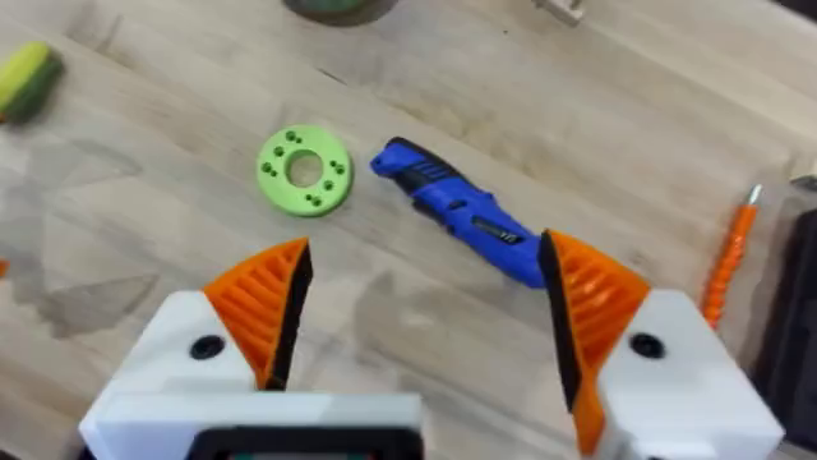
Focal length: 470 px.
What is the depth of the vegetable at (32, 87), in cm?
43.3
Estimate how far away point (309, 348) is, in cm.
44.3
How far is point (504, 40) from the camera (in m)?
0.50
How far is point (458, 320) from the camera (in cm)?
45.5
